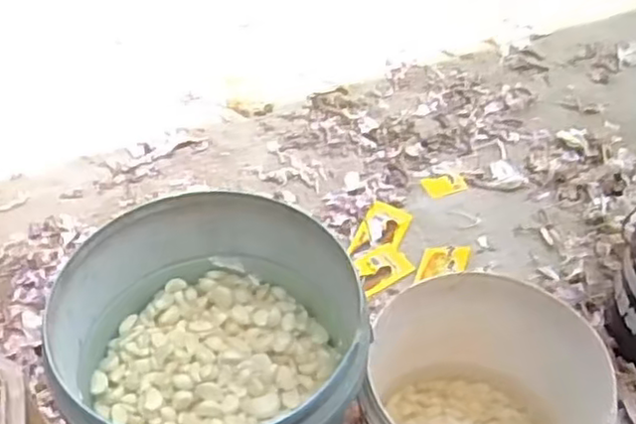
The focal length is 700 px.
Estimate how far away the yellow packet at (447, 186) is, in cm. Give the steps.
Opposite edges: (423, 189), (466, 183)
Actual size: about 8.3 cm
Apparent size = sqrt((466 - 423)^2 + (189 - 183)^2) = 43 px
Depth = focal length * actual size / apparent size = 700 * 8.3 / 43 = 135.1 cm
